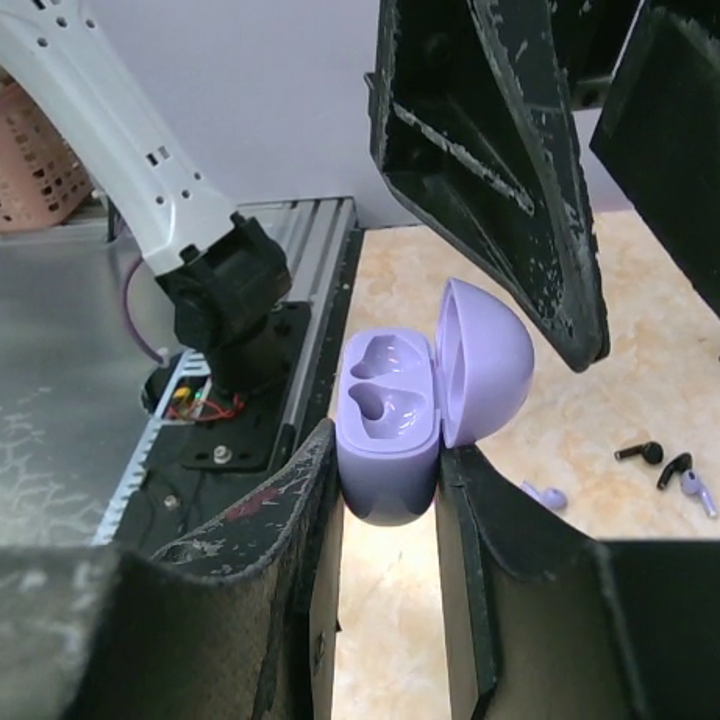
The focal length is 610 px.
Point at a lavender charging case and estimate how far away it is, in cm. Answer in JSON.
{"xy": [408, 399], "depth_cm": 12.6}
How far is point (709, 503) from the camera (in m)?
0.41
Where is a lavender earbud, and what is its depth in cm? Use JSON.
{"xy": [692, 486], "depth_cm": 41.2}
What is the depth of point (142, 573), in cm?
3.9
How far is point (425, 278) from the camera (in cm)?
62.9
